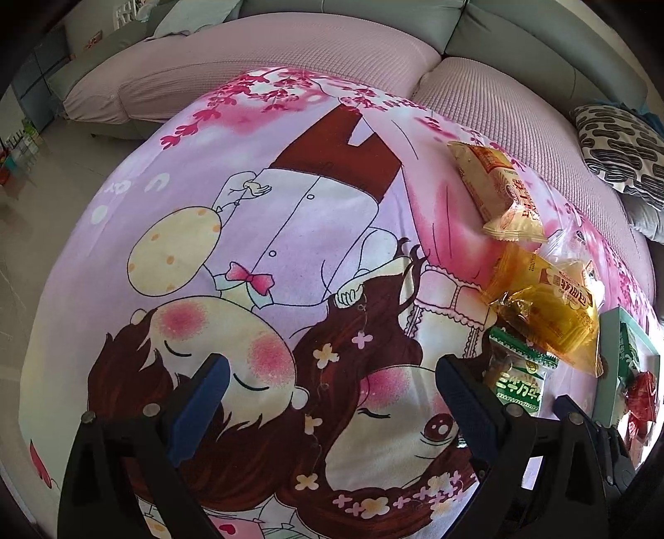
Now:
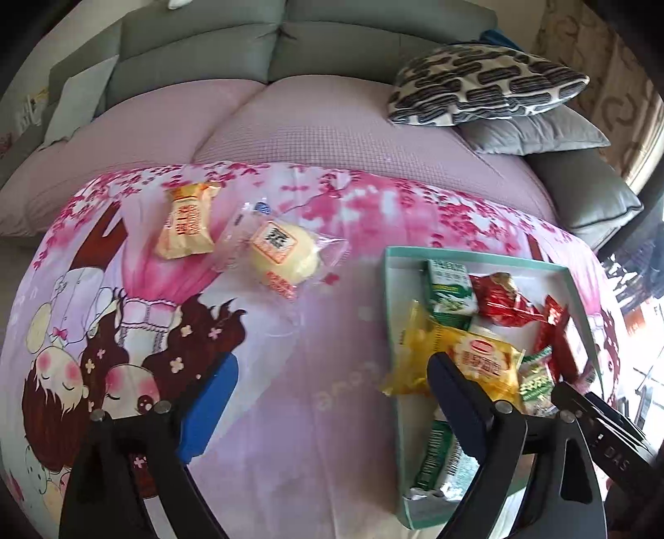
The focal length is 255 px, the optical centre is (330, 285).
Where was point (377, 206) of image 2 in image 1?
[597, 256]
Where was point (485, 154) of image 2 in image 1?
[633, 229]
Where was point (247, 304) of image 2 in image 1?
hidden
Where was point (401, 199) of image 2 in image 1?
[605, 255]
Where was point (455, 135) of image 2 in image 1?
[619, 201]
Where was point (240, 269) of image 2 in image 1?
hidden
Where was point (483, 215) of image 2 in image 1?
[633, 289]
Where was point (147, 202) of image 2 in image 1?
[409, 133]
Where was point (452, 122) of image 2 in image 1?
[623, 191]
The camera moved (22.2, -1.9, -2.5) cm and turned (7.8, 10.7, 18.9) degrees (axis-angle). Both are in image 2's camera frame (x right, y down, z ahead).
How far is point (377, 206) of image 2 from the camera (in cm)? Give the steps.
Match in image 1: (597, 256)
Lens distortion: too large to triangulate
Estimated depth ≈ 27.7 cm
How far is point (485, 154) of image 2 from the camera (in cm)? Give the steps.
Match in image 1: (633, 229)
Lens distortion: too large to triangulate
Estimated depth ≈ 38.0 cm
